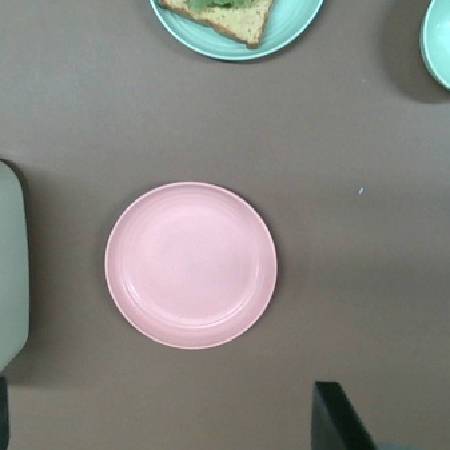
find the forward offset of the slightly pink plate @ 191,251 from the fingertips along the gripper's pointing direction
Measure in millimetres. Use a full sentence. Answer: The slightly pink plate @ 191,251 lies ahead of the gripper tips, along the gripper axis, by 449 millimetres.
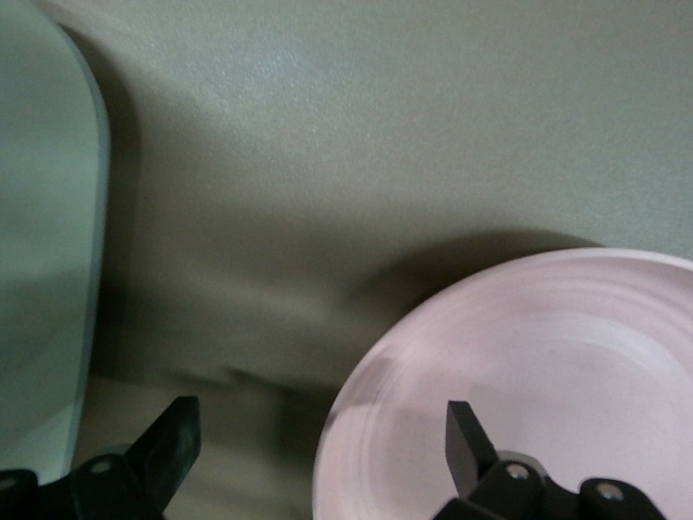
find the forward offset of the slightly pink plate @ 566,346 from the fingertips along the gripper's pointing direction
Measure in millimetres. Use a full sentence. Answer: The slightly pink plate @ 566,346 lies ahead of the gripper tips, along the gripper axis, by 6 millimetres.
